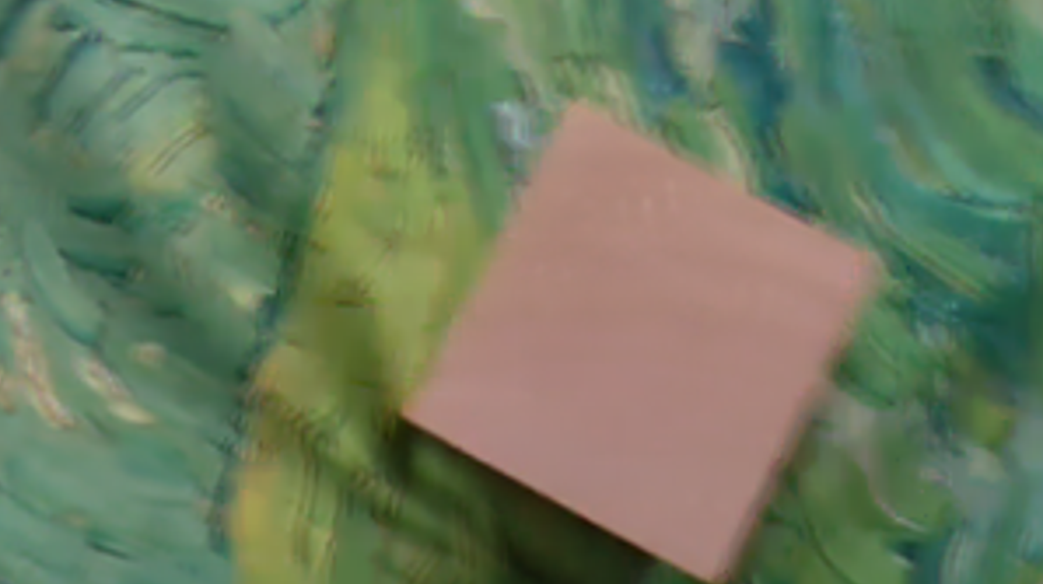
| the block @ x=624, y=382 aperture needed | 56 mm |
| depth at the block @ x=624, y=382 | 253 mm |
